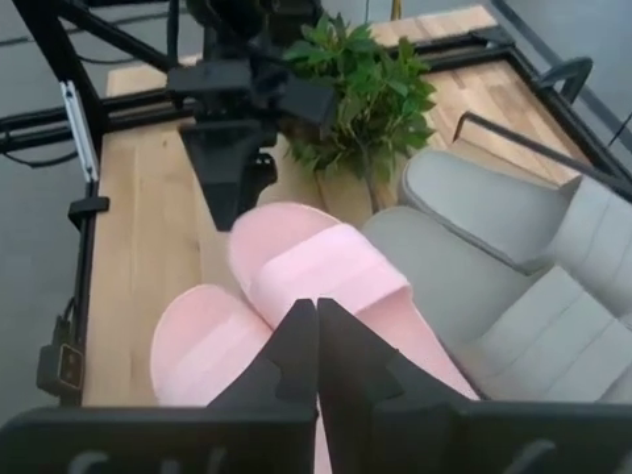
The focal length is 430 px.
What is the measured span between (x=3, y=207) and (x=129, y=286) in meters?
1.57

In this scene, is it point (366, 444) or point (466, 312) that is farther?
point (466, 312)

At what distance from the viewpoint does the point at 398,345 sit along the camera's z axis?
0.29m

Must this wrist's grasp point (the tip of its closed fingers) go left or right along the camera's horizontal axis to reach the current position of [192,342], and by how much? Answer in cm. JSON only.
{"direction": "left", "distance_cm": 9.6}

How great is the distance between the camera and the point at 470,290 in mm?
340

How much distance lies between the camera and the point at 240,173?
0.32 m

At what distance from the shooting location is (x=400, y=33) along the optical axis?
0.84m

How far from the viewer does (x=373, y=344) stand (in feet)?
0.26

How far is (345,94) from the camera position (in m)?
0.53

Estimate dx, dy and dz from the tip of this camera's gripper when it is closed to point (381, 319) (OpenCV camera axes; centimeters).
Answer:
(4.2, 3.7, 18.0)

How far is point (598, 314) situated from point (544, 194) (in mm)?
124

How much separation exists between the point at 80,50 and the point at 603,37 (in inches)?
95.72

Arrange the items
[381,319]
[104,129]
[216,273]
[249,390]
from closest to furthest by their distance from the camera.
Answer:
1. [249,390]
2. [381,319]
3. [216,273]
4. [104,129]

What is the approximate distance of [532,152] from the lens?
658 mm

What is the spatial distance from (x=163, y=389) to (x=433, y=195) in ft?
0.92

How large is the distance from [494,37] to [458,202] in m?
0.55

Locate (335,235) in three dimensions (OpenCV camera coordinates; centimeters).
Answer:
(1.4, -0.2, 33.7)

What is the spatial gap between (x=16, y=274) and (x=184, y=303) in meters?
1.53

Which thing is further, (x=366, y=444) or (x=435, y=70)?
(x=435, y=70)

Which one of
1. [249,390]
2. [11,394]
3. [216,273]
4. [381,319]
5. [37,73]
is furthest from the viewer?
[37,73]

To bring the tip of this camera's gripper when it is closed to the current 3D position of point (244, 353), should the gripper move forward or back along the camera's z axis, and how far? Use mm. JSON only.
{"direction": "forward", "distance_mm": 200}

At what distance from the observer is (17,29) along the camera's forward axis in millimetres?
2330

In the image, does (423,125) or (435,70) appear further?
(435,70)

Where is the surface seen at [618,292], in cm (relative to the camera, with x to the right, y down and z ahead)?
(21.0, 3.9, 31.3)

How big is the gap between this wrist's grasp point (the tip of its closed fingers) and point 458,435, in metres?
0.07

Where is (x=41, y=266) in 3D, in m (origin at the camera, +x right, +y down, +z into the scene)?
(-1.033, 0.112, 1.503)

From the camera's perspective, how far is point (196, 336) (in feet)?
1.06
